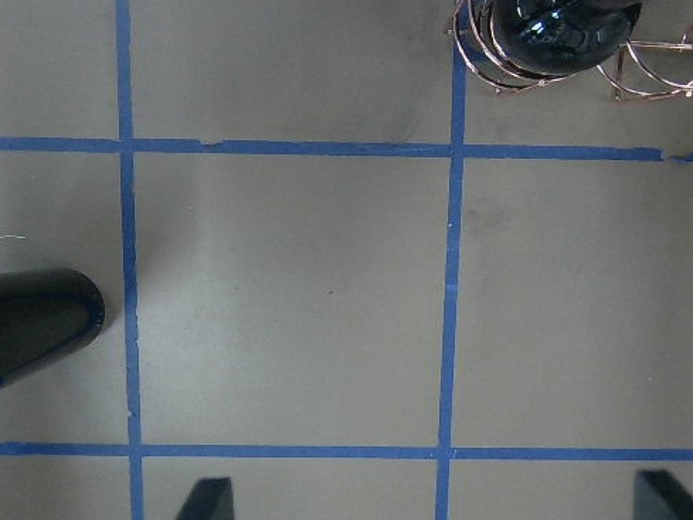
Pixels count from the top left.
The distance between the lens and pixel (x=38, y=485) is 54.1 centimeters.
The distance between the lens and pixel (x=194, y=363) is 51.8 centimeters.
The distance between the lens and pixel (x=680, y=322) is 49.7 centimeters.
